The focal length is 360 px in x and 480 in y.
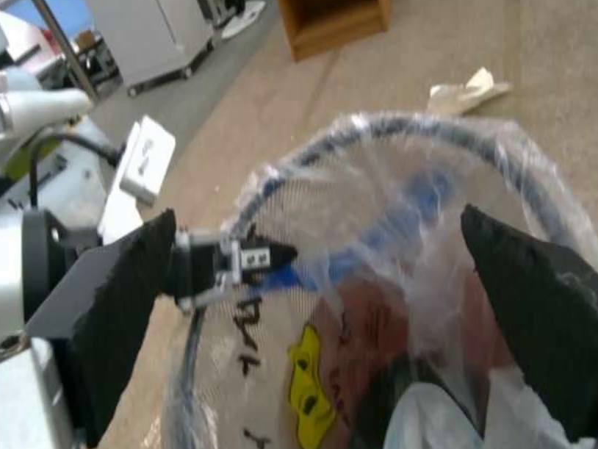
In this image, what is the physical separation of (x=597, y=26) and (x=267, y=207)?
1.017m

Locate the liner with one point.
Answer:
[408,202]

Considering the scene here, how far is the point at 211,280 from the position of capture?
25.9cm

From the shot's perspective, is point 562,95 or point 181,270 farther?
point 562,95

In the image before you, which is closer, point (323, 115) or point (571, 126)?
point (571, 126)

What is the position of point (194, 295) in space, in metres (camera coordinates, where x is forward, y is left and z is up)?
(0.250, 0.073, -0.038)

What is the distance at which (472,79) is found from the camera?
0.877 metres

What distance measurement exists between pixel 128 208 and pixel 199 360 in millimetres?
95

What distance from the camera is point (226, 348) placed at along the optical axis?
10.95 inches

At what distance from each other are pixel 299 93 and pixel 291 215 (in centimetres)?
108.6

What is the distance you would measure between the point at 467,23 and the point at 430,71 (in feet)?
0.710

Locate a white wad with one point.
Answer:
[437,419]

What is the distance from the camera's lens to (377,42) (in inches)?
51.51

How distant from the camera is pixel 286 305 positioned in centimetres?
32.0

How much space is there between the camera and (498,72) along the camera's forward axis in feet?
3.054

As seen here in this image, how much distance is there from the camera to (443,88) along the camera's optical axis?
0.845m

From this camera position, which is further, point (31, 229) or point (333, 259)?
point (333, 259)

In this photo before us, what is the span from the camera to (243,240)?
0.936 feet

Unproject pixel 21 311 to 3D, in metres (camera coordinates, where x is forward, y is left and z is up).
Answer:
(0.207, 0.164, -0.039)
